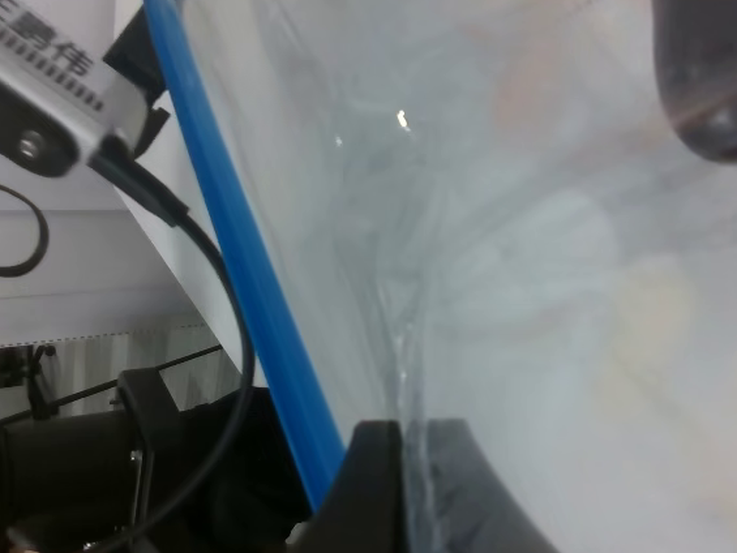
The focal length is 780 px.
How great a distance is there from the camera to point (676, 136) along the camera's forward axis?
281 mm

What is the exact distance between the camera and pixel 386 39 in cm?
38.5

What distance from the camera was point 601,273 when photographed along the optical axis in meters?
0.30

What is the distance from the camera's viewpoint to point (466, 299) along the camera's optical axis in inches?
13.43

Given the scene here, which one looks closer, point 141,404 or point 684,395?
point 684,395

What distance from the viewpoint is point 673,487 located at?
26.8 cm

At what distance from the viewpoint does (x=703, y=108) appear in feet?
0.88

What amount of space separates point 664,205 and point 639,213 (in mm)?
11

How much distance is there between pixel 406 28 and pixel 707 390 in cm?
21.4

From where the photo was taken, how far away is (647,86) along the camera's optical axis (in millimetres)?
293

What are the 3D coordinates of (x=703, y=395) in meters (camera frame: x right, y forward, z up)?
(0.114, 0.269, -0.041)

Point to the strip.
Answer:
(235, 260)

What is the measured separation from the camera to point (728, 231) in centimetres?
26.4

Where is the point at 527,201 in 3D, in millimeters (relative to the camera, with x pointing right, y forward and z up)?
(66, 327, 31)

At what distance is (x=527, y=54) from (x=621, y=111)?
51 mm

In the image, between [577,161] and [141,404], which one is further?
[141,404]

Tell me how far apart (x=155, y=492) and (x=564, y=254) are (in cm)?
44.6
